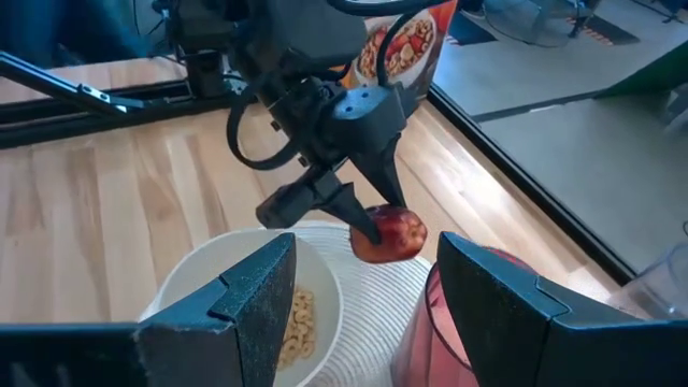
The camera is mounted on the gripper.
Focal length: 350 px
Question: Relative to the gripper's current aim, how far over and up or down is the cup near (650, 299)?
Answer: 0.249 m right; 0.130 m down

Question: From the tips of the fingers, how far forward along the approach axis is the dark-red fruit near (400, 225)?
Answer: 0.195 m

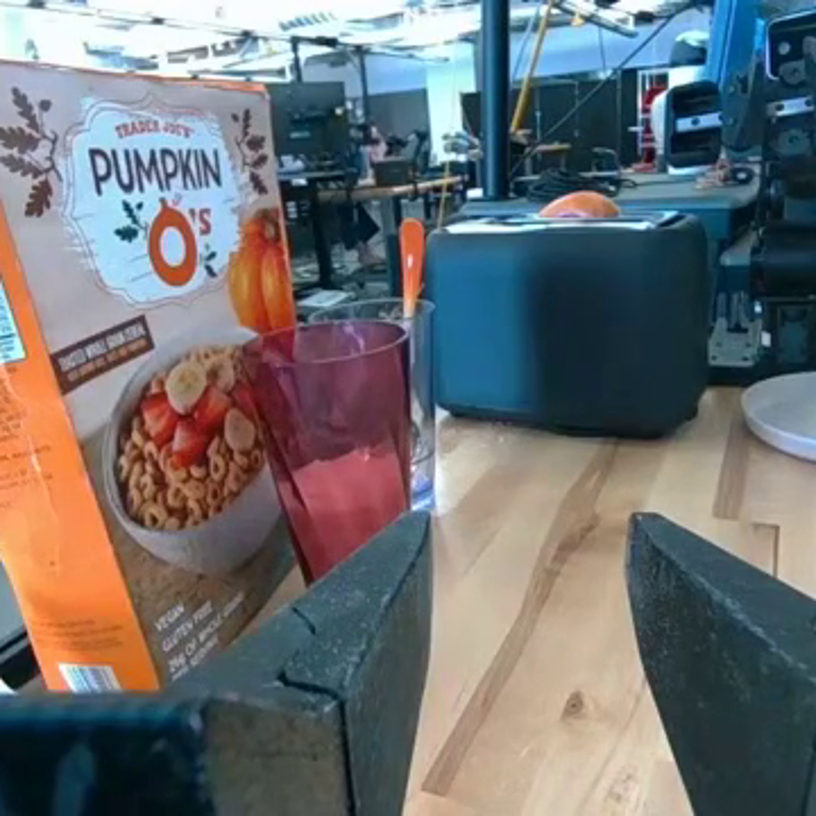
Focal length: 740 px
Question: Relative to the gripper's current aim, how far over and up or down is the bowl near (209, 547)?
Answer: 0.150 m left; 0.148 m down

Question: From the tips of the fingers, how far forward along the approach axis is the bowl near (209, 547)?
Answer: 0.253 m

